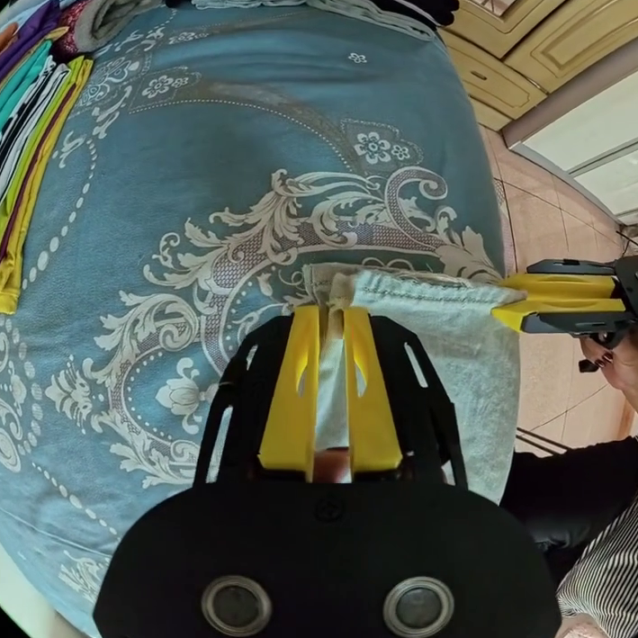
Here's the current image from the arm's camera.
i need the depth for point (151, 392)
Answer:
Around 202 millimetres.
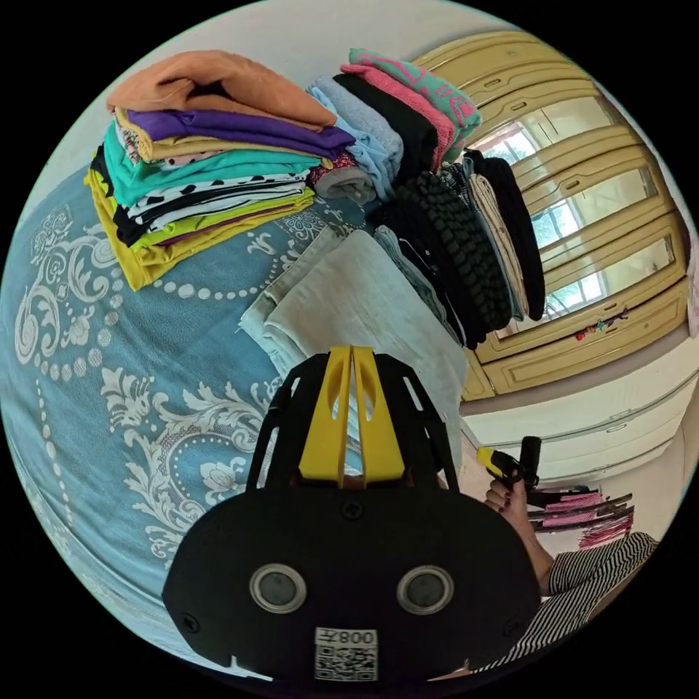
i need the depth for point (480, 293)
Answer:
Around 449 millimetres.
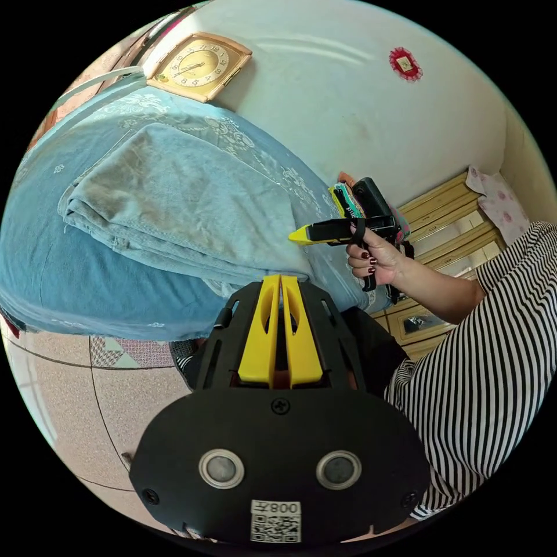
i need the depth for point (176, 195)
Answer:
Around 222 millimetres.
